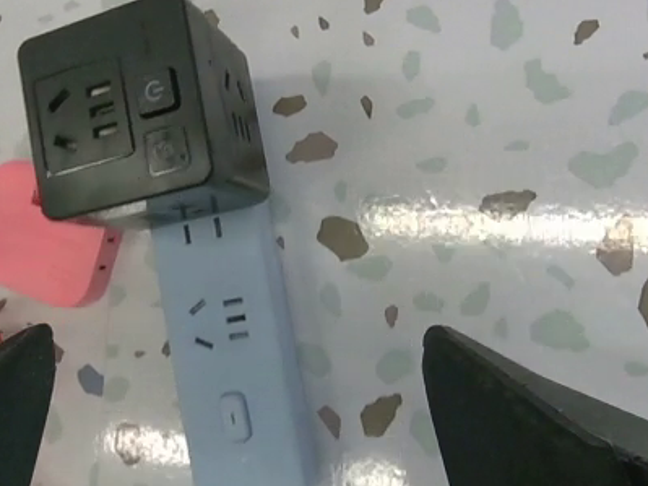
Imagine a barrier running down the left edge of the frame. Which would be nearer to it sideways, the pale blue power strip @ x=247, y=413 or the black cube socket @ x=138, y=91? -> The black cube socket.
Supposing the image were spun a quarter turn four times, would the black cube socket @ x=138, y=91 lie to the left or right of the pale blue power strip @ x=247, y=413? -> Left.
